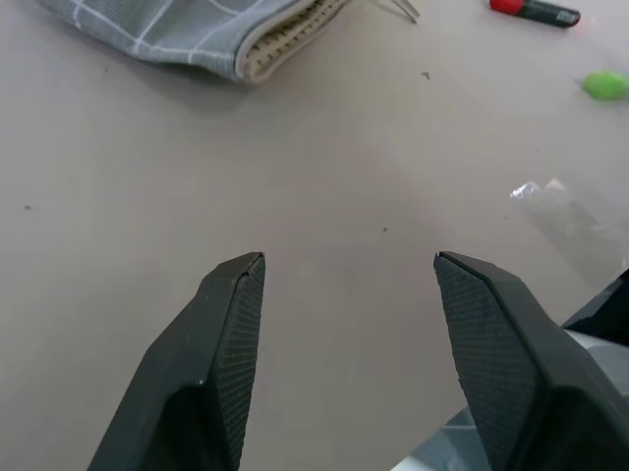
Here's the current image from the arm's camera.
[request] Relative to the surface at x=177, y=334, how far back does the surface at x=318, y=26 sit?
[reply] Behind the surface at x=177, y=334, at a greater camera distance, sits the surface at x=318, y=26, by 0.159 m.
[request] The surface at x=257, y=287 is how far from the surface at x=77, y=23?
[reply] distance from the surface at x=77, y=23 to the surface at x=257, y=287 is roughly 0.171 m
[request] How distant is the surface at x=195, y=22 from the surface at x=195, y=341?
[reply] From the surface at x=195, y=341 to the surface at x=195, y=22 it is 0.185 m.
